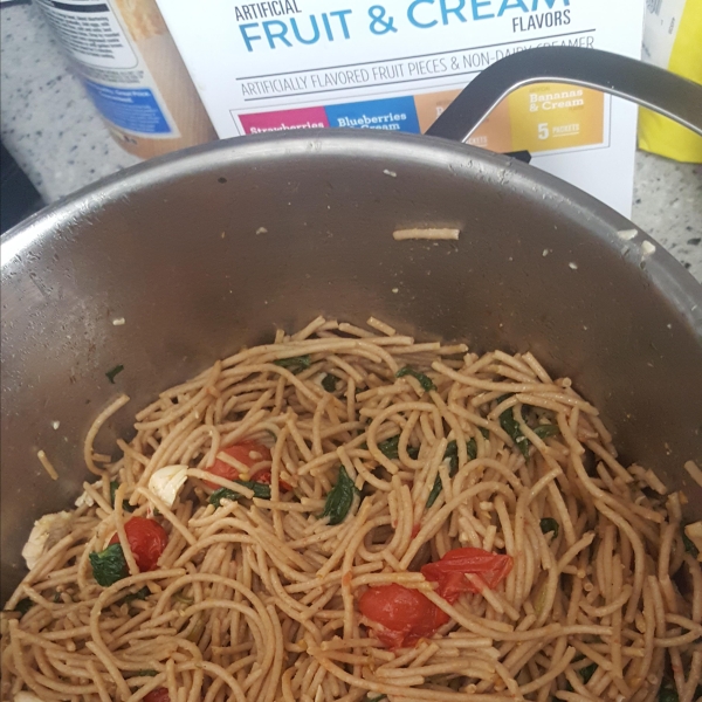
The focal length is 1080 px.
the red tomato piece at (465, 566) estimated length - 3 centimeters.
